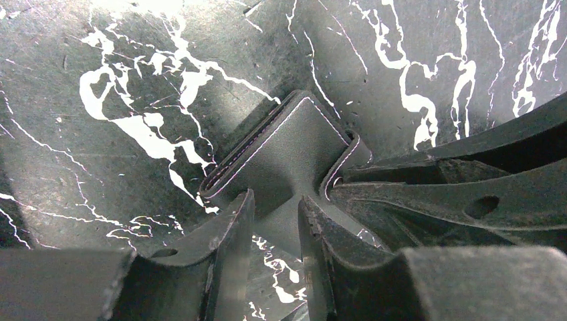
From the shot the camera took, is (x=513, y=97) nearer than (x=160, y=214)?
No

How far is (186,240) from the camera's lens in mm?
86

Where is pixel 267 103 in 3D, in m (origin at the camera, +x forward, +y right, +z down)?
(0.150, -0.005, -0.031)

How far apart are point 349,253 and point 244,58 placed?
0.335 feet

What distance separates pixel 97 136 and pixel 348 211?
121mm

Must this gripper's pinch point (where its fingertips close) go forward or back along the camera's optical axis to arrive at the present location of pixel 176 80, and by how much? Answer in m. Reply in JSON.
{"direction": "back", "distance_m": 0.020}

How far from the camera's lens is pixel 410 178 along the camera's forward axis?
130 millimetres

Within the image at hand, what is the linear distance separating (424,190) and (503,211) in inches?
1.25

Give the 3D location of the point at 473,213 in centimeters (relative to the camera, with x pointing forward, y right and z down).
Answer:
(8.2, 5.6, 1.4)

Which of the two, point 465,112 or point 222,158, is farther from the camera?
point 465,112

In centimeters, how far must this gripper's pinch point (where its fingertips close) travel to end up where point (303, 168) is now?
2.3

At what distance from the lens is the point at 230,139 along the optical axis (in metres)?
0.151

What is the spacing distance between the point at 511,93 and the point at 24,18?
0.305 meters

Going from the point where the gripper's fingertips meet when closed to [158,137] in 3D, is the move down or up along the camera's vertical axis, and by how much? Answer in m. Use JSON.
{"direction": "up", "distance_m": 0.030}

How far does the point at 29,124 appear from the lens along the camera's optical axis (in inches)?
4.48

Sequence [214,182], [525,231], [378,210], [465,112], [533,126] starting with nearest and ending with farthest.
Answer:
[525,231]
[533,126]
[378,210]
[214,182]
[465,112]

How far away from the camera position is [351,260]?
0.216ft

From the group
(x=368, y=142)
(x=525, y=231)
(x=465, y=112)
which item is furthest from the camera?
(x=465, y=112)

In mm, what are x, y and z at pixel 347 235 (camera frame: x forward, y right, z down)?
(91, 22, 23)

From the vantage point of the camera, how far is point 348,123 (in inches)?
6.96

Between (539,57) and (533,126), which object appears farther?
(539,57)

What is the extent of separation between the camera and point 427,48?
0.177 metres

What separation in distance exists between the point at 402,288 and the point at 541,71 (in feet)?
0.970

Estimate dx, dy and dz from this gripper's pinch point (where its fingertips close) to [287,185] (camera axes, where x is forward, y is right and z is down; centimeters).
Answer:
(0.8, 0.8, -0.6)

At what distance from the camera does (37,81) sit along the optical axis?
0.110 m

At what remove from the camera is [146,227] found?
0.152 meters

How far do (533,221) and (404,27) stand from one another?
0.135 meters
